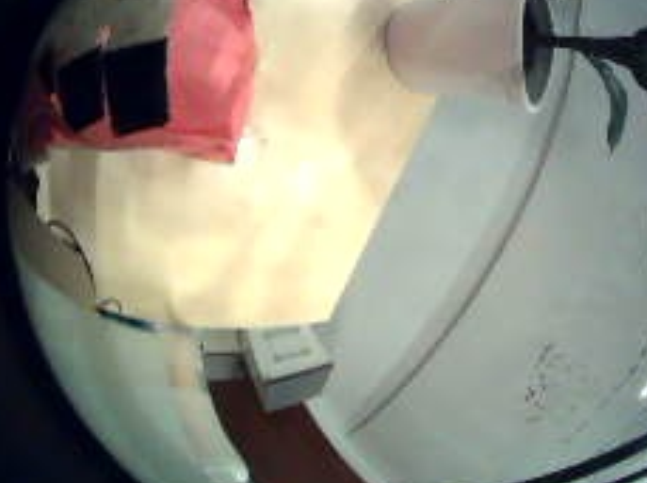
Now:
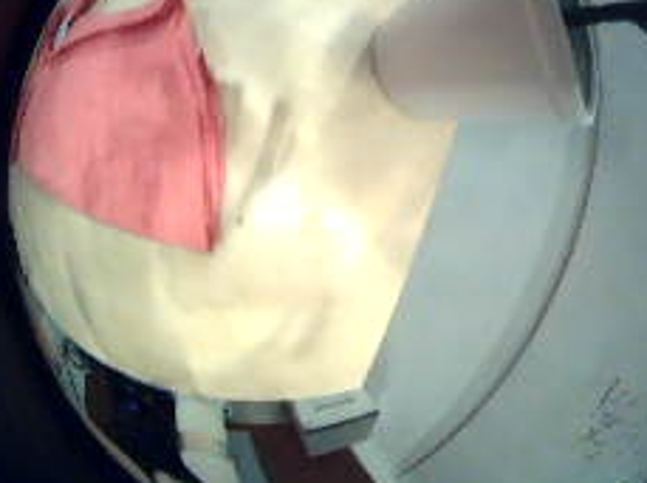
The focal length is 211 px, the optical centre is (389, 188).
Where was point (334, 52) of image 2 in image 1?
[357, 23]
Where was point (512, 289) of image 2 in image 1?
[462, 252]
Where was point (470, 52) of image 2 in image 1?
[461, 50]
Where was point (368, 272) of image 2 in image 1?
[351, 206]
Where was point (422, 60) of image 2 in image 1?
[426, 47]
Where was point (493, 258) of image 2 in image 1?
[448, 223]
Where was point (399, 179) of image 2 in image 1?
[387, 133]
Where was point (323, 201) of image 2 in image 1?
[328, 139]
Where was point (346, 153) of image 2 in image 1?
[351, 104]
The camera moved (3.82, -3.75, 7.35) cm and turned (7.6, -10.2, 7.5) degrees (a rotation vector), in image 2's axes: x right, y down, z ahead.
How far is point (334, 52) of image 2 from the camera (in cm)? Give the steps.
Match in image 1: (357, 23)
Lens distortion: too large to triangulate
Estimated depth ≈ 21.7 cm
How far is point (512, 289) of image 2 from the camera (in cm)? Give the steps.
Match in image 1: (462, 252)
Lens distortion: too large to triangulate
Estimated depth ≈ 57.4 cm
